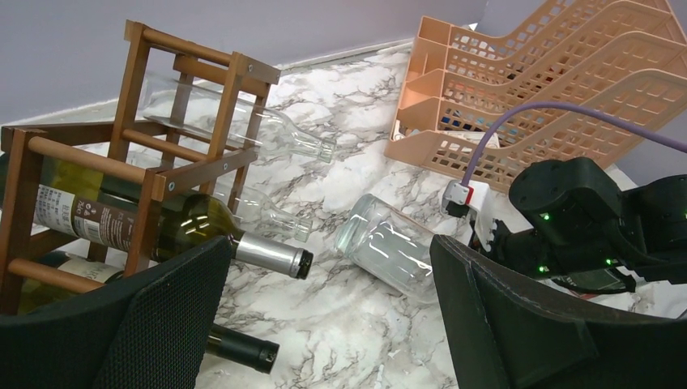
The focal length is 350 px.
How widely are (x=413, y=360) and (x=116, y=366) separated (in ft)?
1.422

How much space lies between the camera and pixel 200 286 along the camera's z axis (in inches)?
4.60

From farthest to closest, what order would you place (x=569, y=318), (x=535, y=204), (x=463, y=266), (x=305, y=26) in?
(x=305, y=26)
(x=535, y=204)
(x=463, y=266)
(x=569, y=318)

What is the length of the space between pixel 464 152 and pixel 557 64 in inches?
8.42

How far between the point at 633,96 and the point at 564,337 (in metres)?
0.502

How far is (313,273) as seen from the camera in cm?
48.6

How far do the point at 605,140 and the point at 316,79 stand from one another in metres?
0.496

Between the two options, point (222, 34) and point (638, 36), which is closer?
point (638, 36)

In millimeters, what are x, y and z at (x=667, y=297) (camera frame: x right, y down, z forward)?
(519, 159, 562)

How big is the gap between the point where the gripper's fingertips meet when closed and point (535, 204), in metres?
0.232

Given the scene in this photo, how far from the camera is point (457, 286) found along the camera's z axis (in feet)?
0.388

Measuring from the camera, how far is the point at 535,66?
58.6 centimetres

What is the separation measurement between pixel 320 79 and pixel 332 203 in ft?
0.936

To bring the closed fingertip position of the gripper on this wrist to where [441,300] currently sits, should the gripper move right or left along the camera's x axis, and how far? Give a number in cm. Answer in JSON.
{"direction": "right", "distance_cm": 4.4}

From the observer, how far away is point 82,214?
0.297m

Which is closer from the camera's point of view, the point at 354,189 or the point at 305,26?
the point at 354,189

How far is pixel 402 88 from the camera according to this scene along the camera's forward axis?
0.661m

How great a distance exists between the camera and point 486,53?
0.751 meters

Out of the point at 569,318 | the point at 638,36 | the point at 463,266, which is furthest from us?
the point at 638,36

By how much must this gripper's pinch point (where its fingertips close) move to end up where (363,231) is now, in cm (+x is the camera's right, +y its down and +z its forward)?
(2.9, 2.5, 32.2)

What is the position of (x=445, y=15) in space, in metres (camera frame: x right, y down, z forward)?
(0.240, -0.445, 0.848)

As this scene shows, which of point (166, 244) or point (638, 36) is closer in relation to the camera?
point (166, 244)

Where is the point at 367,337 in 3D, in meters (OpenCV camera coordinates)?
(0.027, 0.180, 0.454)

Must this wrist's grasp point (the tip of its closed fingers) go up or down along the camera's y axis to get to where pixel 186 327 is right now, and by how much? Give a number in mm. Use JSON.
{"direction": "down", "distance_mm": 21}

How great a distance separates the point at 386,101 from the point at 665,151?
0.541 m

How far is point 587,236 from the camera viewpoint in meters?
0.305

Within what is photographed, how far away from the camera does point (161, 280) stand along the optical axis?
3.67 inches
